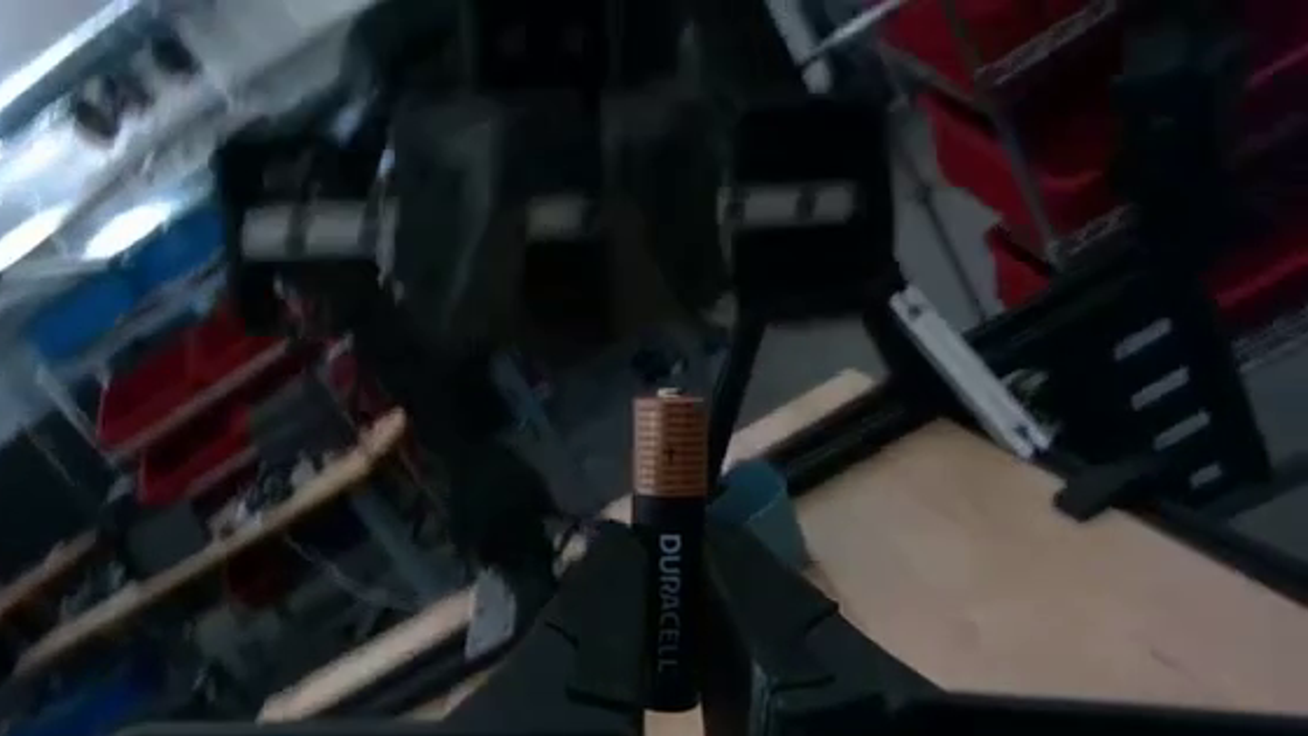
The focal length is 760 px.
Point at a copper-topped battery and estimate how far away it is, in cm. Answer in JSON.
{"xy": [669, 412], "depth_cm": 9.8}
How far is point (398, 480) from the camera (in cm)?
292.1
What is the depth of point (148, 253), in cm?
341.2
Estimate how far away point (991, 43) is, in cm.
122.6
